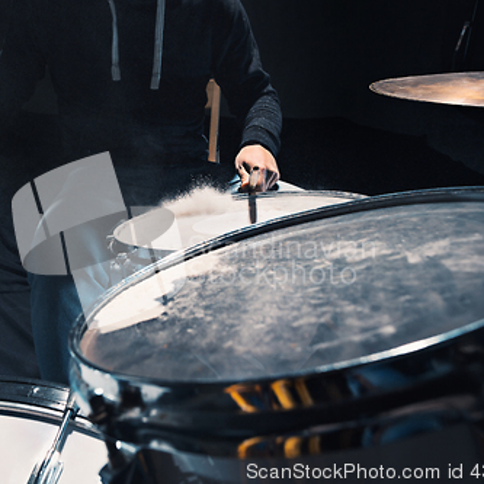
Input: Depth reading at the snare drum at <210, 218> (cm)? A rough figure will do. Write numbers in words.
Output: Seventy-five centimetres.
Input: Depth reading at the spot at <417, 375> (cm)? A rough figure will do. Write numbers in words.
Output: Twenty-nine centimetres.
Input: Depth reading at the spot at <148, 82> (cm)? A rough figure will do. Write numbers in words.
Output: One hundred eight centimetres.
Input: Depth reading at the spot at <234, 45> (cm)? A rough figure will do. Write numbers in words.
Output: One hundred ten centimetres.
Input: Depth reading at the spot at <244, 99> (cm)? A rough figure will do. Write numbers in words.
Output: One hundred thirteen centimetres.
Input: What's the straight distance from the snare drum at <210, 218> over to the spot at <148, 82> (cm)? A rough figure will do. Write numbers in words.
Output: Forty-five centimetres.
